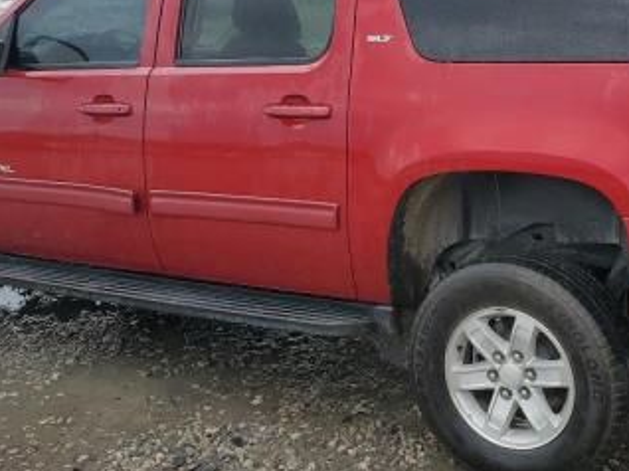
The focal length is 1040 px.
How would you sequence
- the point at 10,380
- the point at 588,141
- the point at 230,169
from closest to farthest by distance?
the point at 588,141
the point at 230,169
the point at 10,380

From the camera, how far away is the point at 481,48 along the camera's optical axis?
3298 millimetres

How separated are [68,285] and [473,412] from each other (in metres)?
1.96

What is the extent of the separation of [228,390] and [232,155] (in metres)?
1.07

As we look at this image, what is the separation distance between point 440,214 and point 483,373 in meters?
0.60

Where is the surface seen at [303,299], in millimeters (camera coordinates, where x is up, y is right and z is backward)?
(-240, -37, -3944)

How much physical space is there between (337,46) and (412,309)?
0.98 meters

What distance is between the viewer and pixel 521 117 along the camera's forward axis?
10.4 ft

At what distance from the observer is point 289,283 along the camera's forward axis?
394 centimetres

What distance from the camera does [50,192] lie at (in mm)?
4545

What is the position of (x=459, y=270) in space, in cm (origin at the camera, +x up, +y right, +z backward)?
(-11, 48, -341)

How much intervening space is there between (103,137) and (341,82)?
1189 mm

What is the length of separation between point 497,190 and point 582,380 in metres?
0.77

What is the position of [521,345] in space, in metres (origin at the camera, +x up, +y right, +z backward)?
(-0.35, 0.67, -3.32)

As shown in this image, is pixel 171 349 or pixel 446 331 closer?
pixel 446 331

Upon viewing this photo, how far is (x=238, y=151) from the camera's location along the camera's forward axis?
12.7 ft

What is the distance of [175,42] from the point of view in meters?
4.17

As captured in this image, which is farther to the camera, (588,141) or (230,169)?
(230,169)

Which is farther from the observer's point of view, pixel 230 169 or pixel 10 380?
pixel 10 380

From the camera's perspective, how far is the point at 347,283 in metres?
3.77

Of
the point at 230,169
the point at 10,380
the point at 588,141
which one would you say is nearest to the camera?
the point at 588,141

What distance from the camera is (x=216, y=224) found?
13.2ft

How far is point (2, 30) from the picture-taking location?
468cm
